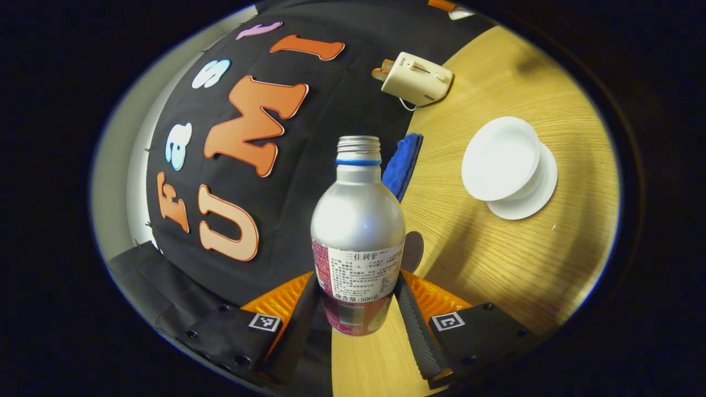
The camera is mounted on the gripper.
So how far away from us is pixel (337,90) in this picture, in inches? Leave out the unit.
19
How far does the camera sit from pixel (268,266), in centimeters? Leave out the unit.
57
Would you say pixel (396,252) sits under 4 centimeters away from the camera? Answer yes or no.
No
